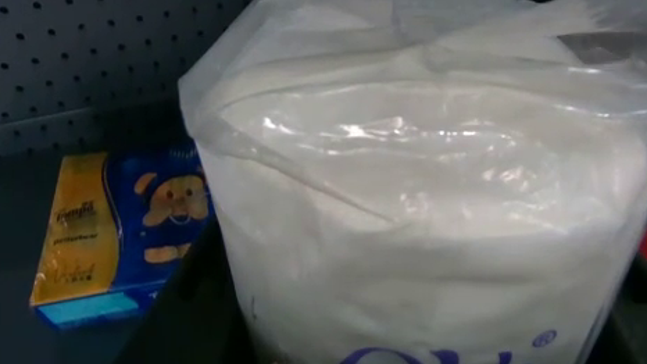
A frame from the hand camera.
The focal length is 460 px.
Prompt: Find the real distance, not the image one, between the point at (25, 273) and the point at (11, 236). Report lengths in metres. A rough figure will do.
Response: about 0.05 metres

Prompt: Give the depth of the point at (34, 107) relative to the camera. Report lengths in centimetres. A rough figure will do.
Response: about 49 centimetres

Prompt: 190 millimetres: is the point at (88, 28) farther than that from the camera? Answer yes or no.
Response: yes

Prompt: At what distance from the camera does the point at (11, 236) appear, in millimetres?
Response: about 451 millimetres

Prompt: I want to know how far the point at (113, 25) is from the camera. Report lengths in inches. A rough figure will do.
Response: about 18 inches

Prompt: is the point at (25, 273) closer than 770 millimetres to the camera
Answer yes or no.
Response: yes

